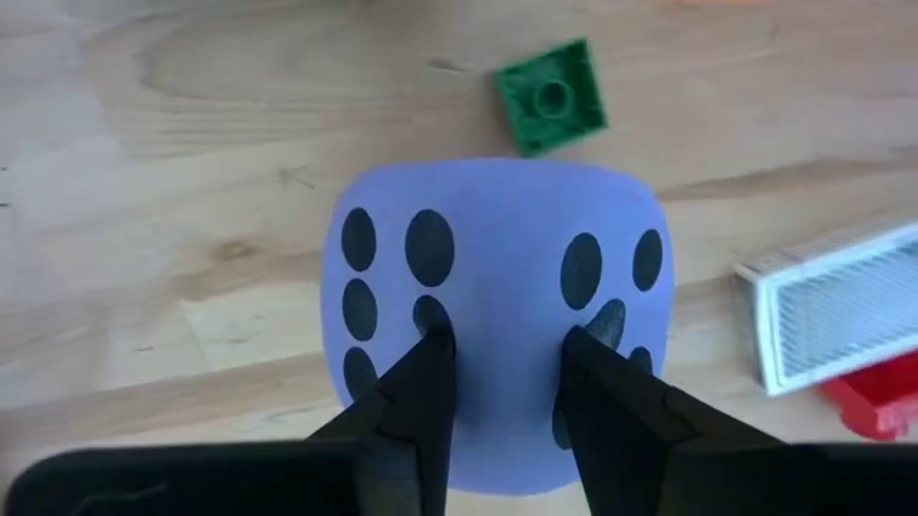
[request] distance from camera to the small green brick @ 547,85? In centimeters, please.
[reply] Its depth is about 16.0 centimeters.
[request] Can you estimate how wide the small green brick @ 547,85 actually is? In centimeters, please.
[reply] That'd be about 3.2 centimeters.
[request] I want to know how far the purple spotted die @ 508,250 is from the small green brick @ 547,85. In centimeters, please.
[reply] Looks like 9.2 centimeters.
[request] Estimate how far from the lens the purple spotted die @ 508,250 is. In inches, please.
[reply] Looks like 3.6 inches.
